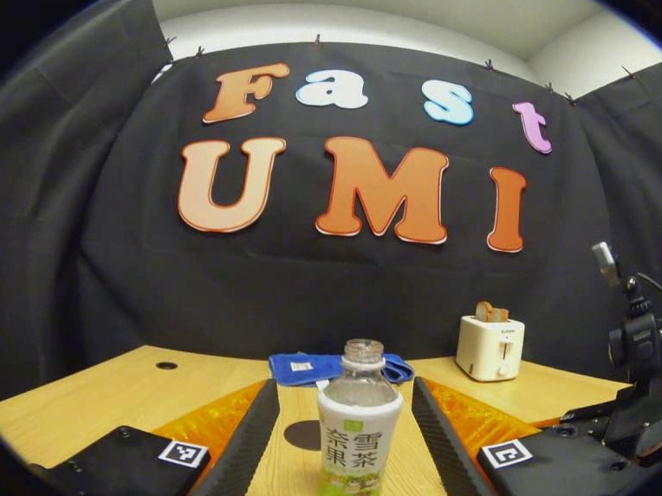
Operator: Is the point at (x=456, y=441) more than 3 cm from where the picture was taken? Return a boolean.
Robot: True
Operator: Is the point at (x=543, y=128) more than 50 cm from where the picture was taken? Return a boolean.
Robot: True
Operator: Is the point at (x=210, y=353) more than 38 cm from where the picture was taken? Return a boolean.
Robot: True
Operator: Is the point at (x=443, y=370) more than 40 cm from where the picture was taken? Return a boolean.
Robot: True
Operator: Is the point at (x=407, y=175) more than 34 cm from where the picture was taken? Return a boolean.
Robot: True
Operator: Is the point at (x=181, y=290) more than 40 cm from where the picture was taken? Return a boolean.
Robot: True
